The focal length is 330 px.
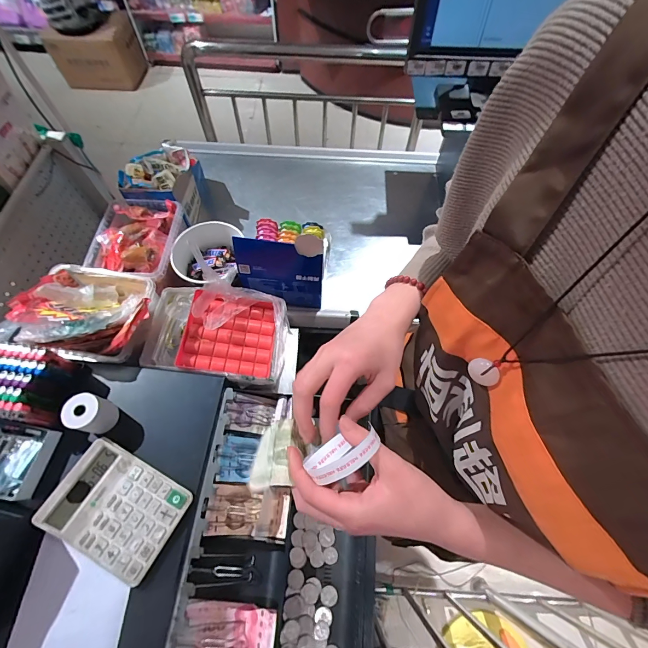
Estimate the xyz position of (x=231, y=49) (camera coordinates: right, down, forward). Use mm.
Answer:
(-388, -1154, 1386)

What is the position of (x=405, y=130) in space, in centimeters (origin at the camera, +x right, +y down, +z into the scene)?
(47.7, -113.5, 193.5)

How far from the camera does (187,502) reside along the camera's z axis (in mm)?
460

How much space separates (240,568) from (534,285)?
1.794 feet

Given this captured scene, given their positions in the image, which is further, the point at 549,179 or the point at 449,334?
the point at 449,334

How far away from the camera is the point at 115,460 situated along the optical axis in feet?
1.538

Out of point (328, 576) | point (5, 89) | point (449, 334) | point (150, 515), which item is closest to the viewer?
point (449, 334)

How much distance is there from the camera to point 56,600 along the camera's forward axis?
44.7 centimetres

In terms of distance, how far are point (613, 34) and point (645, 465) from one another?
0.754 feet

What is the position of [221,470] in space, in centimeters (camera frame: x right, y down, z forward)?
(-16.3, 23.3, 52.5)

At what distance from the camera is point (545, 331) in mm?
214

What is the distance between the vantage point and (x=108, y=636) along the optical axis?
1.340ft

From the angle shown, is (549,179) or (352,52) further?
(352,52)

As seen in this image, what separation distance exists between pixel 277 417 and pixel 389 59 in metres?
1.671

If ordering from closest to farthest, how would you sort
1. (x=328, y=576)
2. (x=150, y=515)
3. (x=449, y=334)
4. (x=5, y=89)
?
(x=449, y=334) < (x=150, y=515) < (x=328, y=576) < (x=5, y=89)

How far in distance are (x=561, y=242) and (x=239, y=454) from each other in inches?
20.57

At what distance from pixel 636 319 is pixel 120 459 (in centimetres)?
57.6

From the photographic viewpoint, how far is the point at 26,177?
27.87 inches

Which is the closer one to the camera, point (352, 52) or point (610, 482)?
point (610, 482)

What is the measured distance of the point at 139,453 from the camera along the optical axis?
483 mm

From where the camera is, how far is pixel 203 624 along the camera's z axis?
1.501 ft

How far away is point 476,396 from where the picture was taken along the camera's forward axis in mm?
287

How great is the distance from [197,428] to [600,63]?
0.576 m
